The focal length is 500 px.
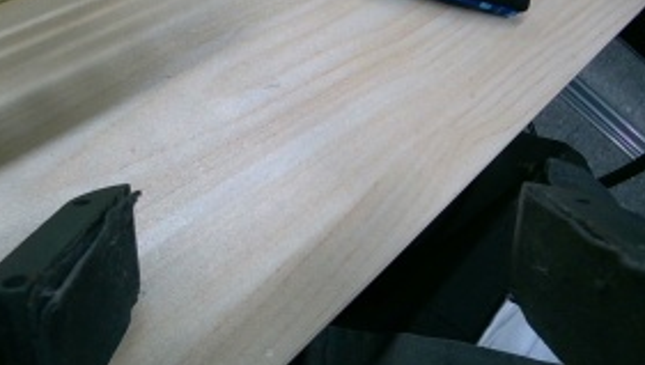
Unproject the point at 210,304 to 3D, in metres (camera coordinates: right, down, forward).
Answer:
(-0.025, 0.027, 0.110)

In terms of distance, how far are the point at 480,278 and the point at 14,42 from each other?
202 mm

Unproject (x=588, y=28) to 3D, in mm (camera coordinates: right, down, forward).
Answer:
(108, -63, 209)

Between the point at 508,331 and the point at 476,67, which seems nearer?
the point at 476,67

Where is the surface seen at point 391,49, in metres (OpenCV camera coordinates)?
(0.022, -0.044, 0.167)

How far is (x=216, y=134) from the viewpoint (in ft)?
0.43

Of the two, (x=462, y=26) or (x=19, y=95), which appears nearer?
(x=19, y=95)

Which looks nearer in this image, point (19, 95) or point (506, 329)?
point (19, 95)

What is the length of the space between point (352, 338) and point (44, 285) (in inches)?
6.42

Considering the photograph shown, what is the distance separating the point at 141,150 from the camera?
0.396 feet

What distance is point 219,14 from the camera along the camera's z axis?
149mm

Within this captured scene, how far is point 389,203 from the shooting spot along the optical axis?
0.14 meters

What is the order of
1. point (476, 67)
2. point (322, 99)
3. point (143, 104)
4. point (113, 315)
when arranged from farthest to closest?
point (476, 67)
point (322, 99)
point (143, 104)
point (113, 315)

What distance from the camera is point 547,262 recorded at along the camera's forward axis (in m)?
0.09

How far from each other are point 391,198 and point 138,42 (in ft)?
0.27

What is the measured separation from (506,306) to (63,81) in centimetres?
20.7

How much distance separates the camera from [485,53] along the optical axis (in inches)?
7.14

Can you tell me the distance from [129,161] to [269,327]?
0.170 feet

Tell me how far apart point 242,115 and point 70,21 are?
0.05 meters

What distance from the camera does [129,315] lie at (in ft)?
0.33

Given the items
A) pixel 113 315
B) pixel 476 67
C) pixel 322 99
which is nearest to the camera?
pixel 113 315

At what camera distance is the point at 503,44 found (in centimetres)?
18.7

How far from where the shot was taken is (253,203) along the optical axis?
4.90 inches
